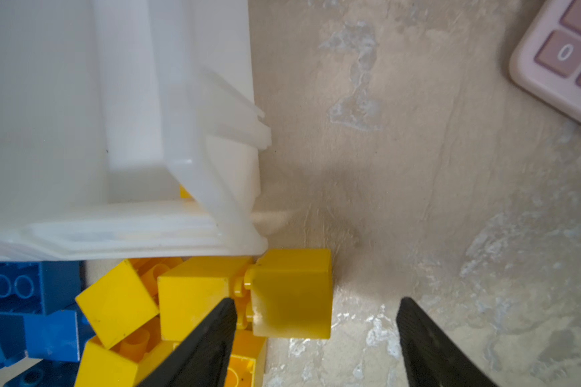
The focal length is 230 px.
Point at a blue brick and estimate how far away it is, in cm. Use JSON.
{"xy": [58, 333], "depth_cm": 14.5}
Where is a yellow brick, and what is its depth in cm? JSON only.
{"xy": [117, 303], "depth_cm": 12.5}
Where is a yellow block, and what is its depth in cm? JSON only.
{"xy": [288, 280], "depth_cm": 11.1}
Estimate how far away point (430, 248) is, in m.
0.131
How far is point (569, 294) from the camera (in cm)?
12.4
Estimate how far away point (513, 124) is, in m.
0.123
